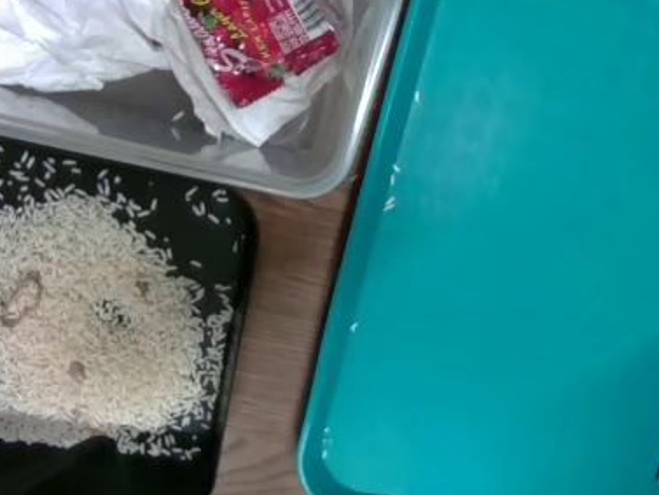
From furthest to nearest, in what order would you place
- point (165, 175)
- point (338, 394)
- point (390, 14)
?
point (338, 394) → point (165, 175) → point (390, 14)

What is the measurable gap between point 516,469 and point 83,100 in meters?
0.335

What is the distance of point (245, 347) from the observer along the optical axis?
33.9 centimetres

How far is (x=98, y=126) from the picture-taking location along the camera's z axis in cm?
28.0

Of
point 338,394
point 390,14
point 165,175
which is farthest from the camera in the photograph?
point 338,394

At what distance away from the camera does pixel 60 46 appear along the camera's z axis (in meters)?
0.282

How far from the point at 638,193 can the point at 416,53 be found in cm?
15.7

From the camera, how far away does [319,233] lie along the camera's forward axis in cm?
32.6

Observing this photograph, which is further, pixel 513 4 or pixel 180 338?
pixel 180 338

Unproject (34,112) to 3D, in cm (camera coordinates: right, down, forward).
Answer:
(-13.4, -6.1, 28.0)

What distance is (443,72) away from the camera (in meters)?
0.307

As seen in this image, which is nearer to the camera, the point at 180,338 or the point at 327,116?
the point at 327,116

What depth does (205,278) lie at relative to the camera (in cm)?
32.6

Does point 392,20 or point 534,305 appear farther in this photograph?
point 534,305

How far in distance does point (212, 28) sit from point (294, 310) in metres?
0.155

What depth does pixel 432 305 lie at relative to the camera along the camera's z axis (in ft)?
1.099

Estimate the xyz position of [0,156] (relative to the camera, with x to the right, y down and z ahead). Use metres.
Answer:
(-0.166, -0.046, 0.312)

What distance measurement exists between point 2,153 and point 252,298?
146 mm

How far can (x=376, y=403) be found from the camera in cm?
34.8

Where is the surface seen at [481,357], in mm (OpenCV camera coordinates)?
(95, 69, 343)

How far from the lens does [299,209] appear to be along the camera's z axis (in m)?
0.323

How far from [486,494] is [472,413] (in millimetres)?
62
